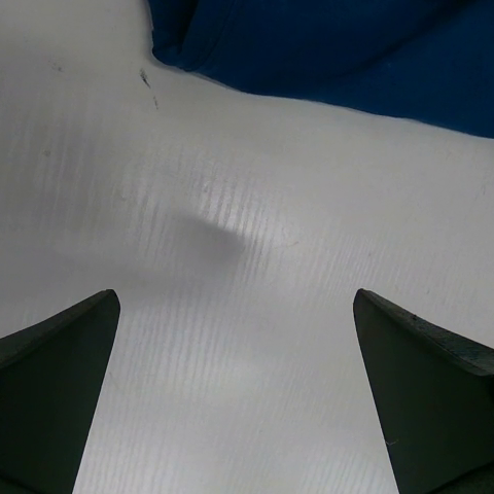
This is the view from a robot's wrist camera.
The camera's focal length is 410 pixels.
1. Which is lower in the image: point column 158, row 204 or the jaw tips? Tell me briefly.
In the image, the jaw tips appear lower than point column 158, row 204.
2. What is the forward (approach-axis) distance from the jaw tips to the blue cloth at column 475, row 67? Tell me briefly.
Close to 12.8 cm.
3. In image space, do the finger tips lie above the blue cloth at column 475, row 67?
No.
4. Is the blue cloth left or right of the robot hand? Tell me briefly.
Right!
